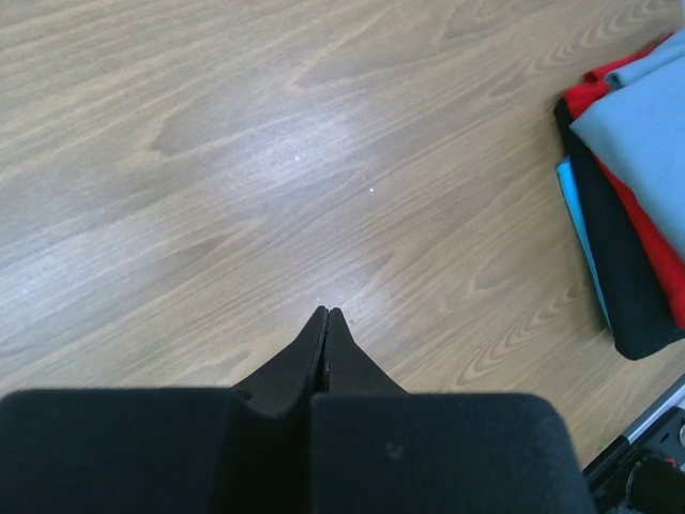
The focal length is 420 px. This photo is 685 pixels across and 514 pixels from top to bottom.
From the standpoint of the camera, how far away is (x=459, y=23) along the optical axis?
34.1cm

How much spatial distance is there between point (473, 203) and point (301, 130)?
6.38 inches

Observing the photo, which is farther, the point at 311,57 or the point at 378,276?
the point at 378,276

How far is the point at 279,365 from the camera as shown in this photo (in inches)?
3.58

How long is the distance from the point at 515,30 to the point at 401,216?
19.7 cm

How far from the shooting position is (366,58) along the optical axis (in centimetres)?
31.3

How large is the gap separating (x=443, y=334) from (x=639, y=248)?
198 mm

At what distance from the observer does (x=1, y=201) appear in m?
0.24

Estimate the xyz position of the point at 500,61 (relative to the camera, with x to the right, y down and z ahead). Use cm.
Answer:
(13.4, -17.3, 35.9)

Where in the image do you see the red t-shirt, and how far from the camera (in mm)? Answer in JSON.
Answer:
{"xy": [642, 230], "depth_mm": 367}

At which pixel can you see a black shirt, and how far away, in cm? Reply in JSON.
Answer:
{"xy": [615, 268], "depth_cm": 38.1}

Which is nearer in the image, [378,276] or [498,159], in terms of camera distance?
[378,276]

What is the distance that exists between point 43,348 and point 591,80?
1.603ft

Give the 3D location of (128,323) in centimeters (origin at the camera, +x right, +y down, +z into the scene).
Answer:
(-14.0, 4.0, 26.9)

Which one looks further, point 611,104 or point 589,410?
point 589,410

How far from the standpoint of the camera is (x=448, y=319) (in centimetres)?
36.4

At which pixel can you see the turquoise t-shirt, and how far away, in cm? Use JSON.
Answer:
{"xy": [573, 203], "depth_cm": 39.5}

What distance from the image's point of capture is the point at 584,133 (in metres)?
0.35

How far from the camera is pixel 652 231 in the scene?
36.1 cm

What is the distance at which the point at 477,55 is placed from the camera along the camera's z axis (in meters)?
0.35
